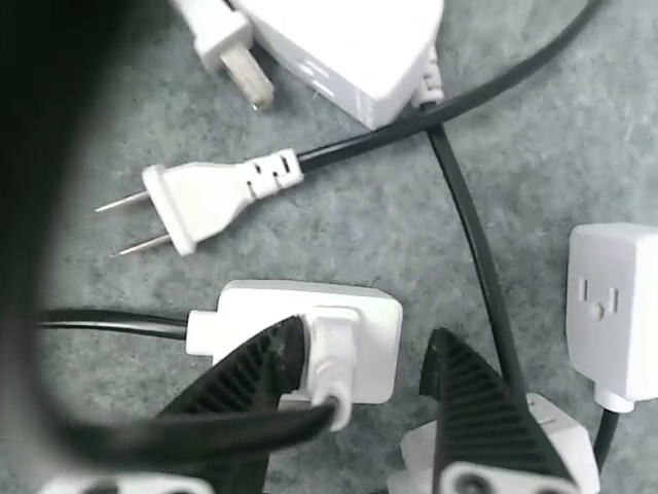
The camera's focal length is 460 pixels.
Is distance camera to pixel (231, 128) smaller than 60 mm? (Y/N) N
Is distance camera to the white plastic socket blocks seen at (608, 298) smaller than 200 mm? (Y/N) Y
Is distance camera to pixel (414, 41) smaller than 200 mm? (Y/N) Y
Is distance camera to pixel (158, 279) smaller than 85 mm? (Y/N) N
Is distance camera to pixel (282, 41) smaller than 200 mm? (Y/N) Y
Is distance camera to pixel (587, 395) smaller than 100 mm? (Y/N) N
